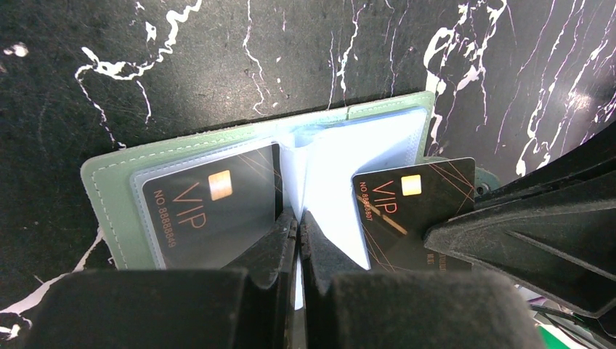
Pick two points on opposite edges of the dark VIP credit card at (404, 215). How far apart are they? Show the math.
Real span ≈ 4.9 cm
Edges: (360, 217), (461, 213)
Span in pixels = √((461 − 360)² + (217 − 213)²) = 101 px
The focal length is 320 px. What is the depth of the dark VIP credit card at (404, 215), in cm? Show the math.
Depth = focal length × real span / span in pixels = 320 × 4.9 / 101 = 15.5 cm
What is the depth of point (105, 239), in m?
0.110
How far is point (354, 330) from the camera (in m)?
0.030
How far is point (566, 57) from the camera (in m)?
0.229
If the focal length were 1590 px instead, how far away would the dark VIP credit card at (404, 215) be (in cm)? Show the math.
Depth = focal length × real span / span in pixels = 1590 × 4.9 / 101 = 77.1 cm
